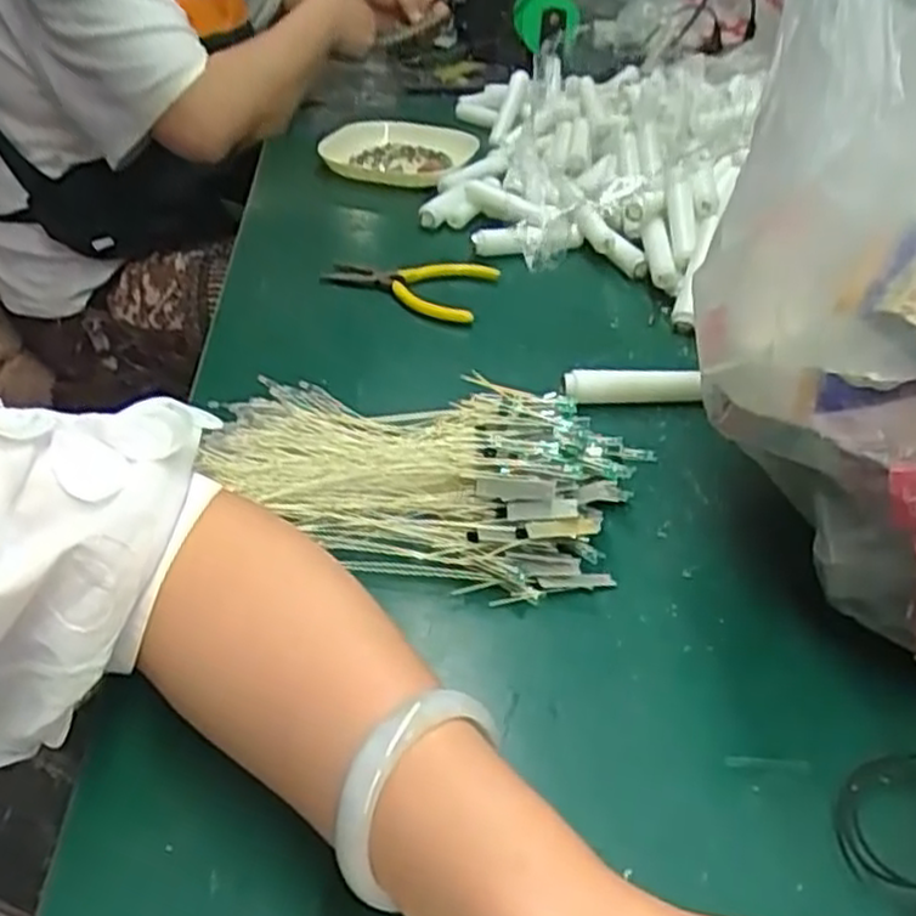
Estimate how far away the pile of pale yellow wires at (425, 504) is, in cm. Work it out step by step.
Endpoints: (202, 437), (597, 536)
Real size ≈ 20.2 cm
Size in the image = √((597 - 202)² + (536 - 437)²) = 407 px
Focal length ≈ 880 px
Depth = focal length × real size / size in the image = 880 × 20.2 / 407 = 43.7 cm
